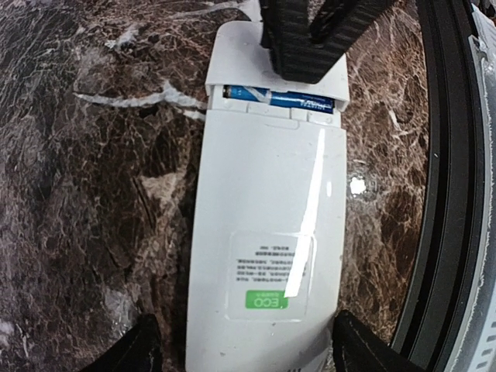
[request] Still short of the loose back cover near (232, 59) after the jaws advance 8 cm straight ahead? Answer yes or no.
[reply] No.
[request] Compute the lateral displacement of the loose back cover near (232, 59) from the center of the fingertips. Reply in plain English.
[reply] For the loose back cover near (232, 59): 0.6 cm to the left.
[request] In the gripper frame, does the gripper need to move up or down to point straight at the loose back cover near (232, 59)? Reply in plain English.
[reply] In the gripper's frame, pointing straight at the loose back cover near (232, 59) requires the gripper to move up.
